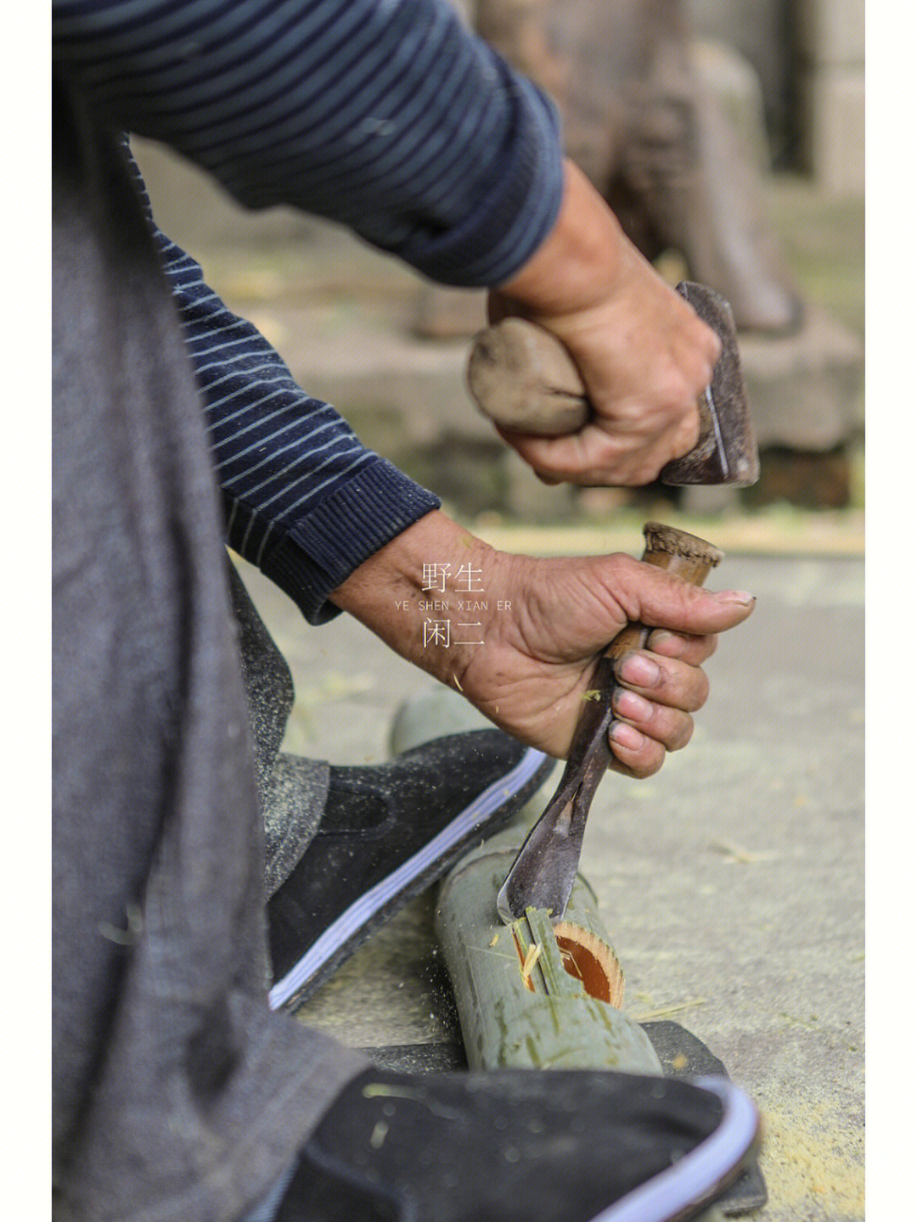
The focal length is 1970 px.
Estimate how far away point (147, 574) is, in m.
0.865
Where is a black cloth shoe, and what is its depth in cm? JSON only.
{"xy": [390, 847], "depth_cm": 116.9}
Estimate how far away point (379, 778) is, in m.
1.215
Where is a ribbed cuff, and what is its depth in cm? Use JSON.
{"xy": [345, 535], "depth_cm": 108.8}
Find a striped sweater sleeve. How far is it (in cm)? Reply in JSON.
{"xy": [286, 455], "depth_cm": 108.0}
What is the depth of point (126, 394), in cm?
87.1
